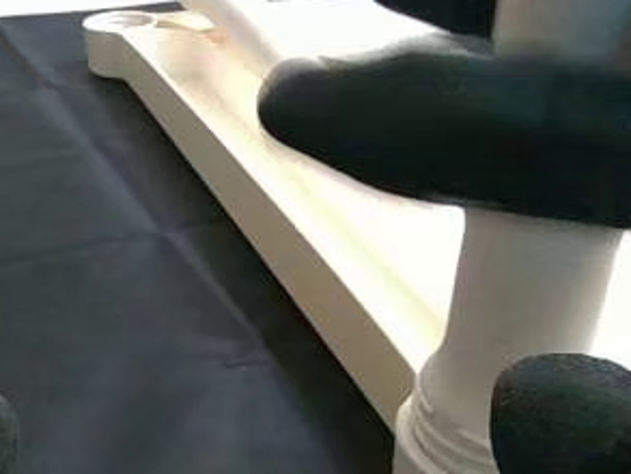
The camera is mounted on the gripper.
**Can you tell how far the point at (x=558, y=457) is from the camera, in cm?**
It's about 8.8 cm away.

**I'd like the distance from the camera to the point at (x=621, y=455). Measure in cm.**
It's 7.8 cm away.

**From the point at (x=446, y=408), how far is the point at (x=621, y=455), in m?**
I'd say 0.144 m.

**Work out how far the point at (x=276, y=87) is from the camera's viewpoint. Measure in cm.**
I'd say 16.1 cm.

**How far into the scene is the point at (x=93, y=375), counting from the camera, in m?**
The depth is 0.305 m.

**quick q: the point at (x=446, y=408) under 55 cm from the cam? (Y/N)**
Y

